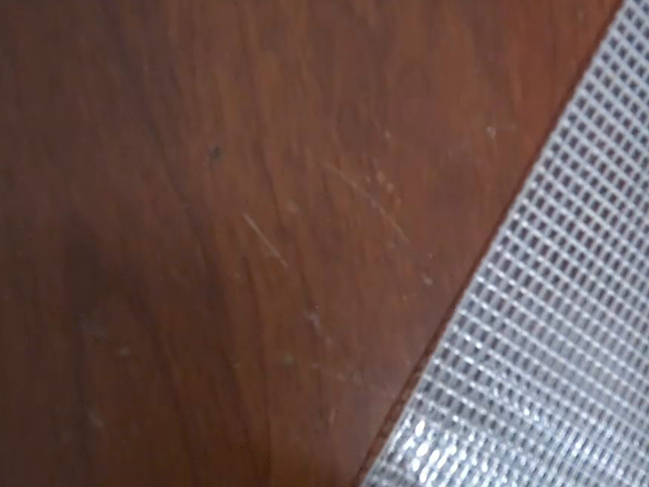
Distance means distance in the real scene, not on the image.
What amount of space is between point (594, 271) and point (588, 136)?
0.086 feet

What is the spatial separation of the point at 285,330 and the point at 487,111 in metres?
0.054

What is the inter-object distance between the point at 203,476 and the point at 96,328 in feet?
0.095

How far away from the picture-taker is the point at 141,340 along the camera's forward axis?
8.7cm

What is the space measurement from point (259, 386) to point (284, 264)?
21mm

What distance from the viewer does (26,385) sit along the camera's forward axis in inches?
3.38

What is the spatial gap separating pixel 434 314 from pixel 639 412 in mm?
52

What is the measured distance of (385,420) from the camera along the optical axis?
9.2 centimetres

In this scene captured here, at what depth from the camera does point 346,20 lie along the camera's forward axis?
0.091m

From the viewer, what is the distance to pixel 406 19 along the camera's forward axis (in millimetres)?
92

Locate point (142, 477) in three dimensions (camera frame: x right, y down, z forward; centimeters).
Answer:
(-3.0, 3.7, 8.7)

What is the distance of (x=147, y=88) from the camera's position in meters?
0.088

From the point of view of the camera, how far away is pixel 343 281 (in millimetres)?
91

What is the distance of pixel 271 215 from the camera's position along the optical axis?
9.0cm

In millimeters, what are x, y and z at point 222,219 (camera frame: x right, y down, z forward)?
(-16, -3, 89)

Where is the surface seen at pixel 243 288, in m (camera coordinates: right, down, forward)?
(-0.013, 0.007, 0.089)

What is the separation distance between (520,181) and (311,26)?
47mm

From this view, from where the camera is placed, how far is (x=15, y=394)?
0.281ft
